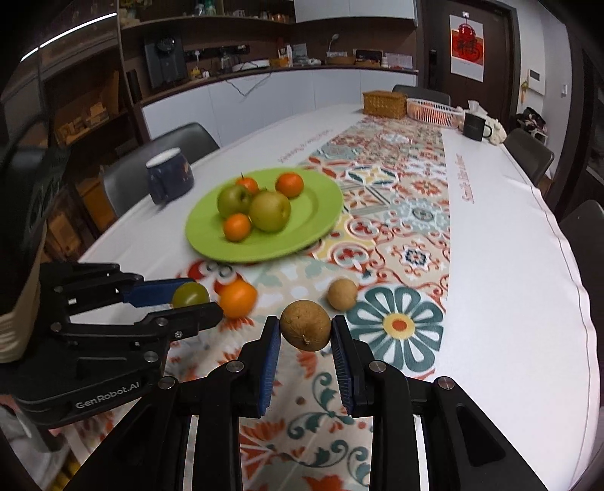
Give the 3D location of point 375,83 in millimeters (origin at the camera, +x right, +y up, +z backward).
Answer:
(562, 1430, -1423)

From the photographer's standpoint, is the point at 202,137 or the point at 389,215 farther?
the point at 202,137

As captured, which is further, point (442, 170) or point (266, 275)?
point (442, 170)

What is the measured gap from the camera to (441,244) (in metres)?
0.253

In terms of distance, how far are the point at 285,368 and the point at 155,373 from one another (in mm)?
115

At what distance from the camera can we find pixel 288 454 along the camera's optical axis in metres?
0.122

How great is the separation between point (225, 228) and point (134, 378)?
216 mm

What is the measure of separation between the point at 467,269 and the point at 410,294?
0.089 metres

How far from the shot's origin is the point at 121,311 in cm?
21.8

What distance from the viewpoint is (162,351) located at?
87 mm

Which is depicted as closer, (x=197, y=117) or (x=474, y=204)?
(x=474, y=204)

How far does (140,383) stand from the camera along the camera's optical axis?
67 mm

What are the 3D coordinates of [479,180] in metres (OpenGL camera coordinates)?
(0.373, 0.171, -0.375)

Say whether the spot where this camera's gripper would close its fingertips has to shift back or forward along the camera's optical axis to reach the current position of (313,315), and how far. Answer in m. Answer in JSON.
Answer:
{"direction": "back", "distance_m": 0.021}

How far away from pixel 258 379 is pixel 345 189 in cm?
32.8

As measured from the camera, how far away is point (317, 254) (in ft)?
0.843

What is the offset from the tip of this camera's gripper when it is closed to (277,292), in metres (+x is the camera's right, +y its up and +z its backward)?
(-0.028, 0.005, -0.096)

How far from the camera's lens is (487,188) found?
0.350 m

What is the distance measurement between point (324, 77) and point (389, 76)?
0.558m

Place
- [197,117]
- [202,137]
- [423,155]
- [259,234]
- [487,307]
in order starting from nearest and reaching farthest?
[487,307] < [259,234] < [423,155] < [202,137] < [197,117]

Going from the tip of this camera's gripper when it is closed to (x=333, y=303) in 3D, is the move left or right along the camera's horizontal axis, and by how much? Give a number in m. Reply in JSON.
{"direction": "right", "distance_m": 0.023}

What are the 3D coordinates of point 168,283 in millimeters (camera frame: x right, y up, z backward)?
(-98, -17, -146)

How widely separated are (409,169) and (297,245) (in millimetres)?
312

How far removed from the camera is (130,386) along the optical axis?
0.205 ft

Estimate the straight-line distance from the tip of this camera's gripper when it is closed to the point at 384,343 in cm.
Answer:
8.8

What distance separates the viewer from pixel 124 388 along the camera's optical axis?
60 mm

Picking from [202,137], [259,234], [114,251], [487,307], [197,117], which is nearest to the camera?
[487,307]
